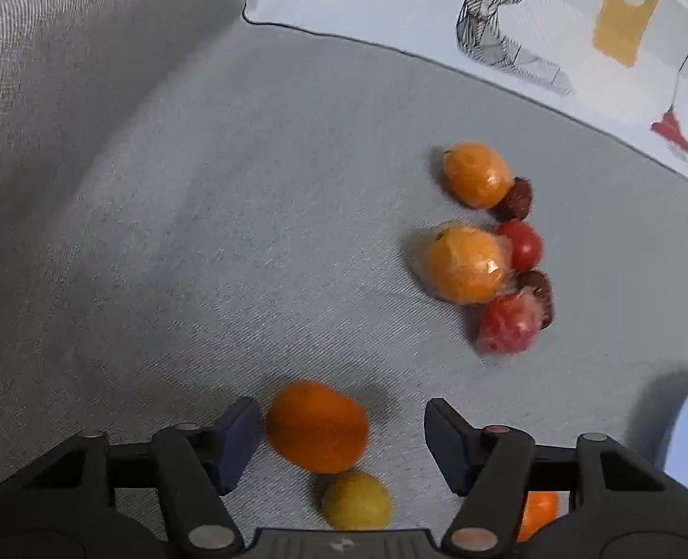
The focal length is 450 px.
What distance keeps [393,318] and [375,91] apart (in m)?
0.165

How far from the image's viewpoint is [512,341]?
0.659ft

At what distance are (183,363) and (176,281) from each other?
3.9 centimetres

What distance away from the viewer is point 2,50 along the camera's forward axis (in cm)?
8.4

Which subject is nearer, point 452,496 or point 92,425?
point 92,425

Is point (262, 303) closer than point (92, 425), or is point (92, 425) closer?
point (92, 425)

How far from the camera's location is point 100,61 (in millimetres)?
139

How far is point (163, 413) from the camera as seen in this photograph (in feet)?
0.552

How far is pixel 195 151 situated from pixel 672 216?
38.2 centimetres

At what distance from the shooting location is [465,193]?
0.806ft

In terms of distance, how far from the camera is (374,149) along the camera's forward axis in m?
0.260

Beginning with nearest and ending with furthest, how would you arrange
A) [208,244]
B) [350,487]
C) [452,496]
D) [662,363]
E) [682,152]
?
[350,487] < [452,496] < [208,244] < [662,363] < [682,152]

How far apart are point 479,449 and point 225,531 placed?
0.060 metres

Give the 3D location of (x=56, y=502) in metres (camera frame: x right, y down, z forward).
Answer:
(-0.050, 0.038, 0.058)

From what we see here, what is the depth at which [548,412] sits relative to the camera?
0.209 meters

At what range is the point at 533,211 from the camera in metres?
0.271

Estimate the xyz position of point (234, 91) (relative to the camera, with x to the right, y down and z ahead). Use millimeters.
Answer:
(-69, -118, 258)

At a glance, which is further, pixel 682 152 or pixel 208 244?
pixel 682 152

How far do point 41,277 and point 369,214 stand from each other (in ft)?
0.544

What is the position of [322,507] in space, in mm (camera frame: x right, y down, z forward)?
(-8, 86, 154)

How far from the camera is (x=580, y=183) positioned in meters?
0.298

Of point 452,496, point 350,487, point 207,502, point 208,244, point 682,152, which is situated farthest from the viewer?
point 682,152

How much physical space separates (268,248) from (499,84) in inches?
9.75
